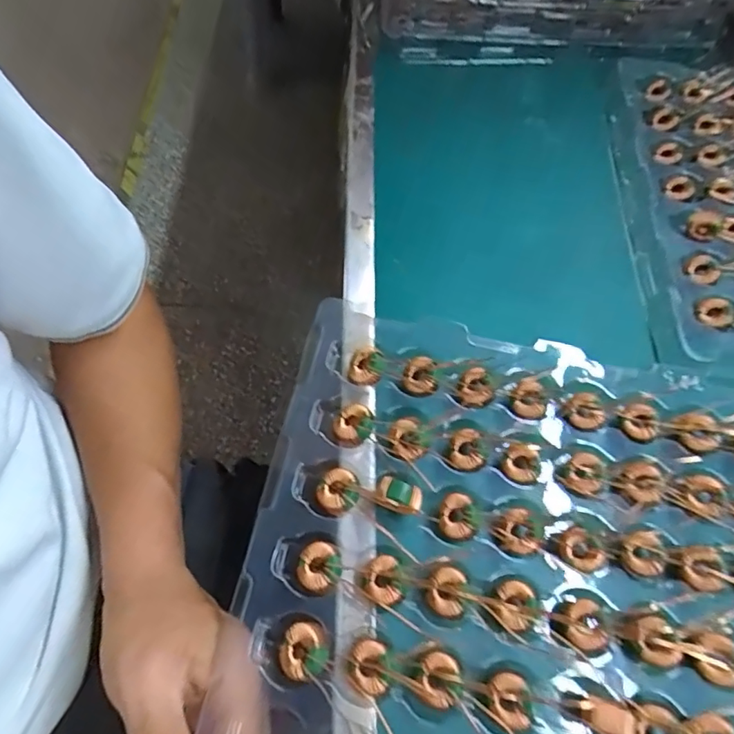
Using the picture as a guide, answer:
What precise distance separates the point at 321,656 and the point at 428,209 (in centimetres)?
61.3

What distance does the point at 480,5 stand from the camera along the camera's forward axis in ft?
1.446

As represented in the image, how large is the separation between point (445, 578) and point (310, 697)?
78 mm

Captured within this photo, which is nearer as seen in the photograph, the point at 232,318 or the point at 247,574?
the point at 247,574

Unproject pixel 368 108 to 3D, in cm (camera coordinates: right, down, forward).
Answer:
(0.1, -20.7, 41.6)

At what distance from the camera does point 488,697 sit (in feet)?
0.753

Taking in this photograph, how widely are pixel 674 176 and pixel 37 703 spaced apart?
540 mm

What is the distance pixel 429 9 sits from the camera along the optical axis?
1.495 feet

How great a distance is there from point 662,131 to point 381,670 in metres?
0.436

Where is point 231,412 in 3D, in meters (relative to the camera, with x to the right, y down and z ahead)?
(-0.280, 0.093, 1.066)

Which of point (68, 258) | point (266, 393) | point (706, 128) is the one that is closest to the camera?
point (68, 258)

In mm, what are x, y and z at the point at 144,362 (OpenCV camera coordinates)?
(-160, -3, 371)

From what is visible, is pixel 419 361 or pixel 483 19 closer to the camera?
pixel 419 361

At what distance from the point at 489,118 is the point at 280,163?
126.5 cm

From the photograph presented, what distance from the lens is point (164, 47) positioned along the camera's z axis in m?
1.460

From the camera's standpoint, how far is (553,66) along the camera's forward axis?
47.8 centimetres

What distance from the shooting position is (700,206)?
1.222 ft

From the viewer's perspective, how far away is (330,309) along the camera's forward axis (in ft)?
1.006

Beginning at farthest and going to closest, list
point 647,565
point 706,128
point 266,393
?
point 266,393 > point 706,128 > point 647,565

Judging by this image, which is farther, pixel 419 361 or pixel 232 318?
pixel 232 318

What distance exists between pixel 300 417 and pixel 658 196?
30.6 cm

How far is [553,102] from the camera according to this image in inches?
19.59

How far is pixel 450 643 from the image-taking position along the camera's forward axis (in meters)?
0.238
